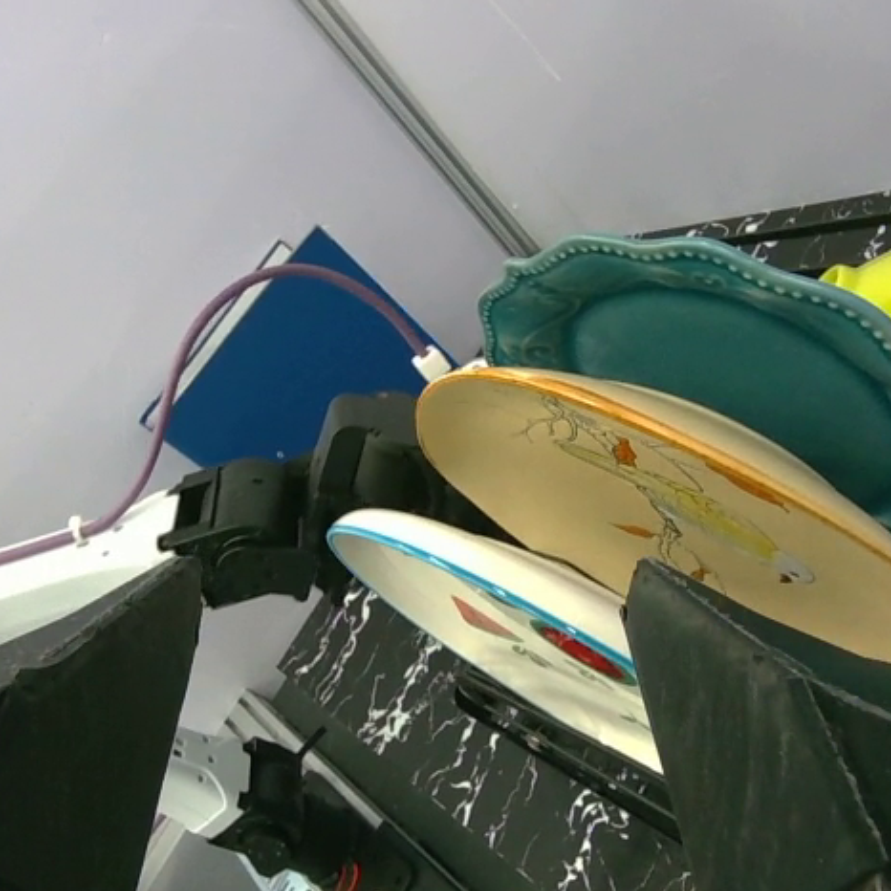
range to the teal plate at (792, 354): 24 centimeters
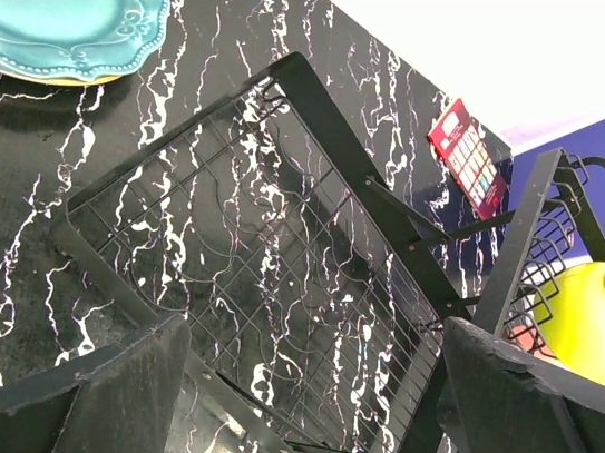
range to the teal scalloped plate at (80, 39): 33 centimeters
